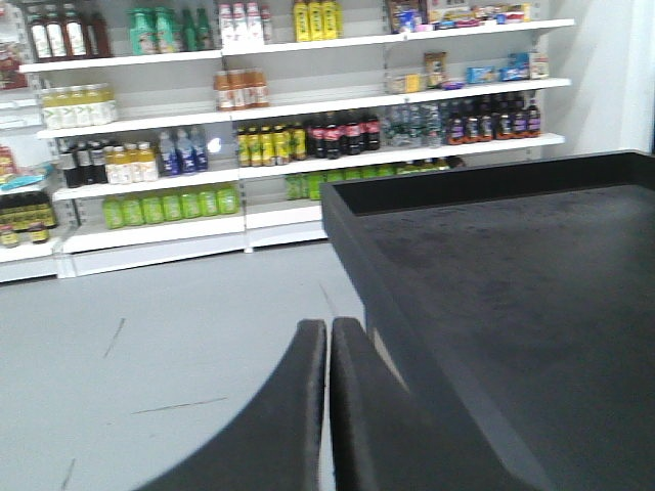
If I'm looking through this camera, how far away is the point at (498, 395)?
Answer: 50.3 cm
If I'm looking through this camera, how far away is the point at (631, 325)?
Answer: 60.0 cm
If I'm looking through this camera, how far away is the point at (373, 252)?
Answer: 69.2 cm
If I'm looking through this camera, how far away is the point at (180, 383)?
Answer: 164.8 cm
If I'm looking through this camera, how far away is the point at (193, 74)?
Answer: 264.1 cm
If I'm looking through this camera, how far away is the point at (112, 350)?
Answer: 186.1 cm
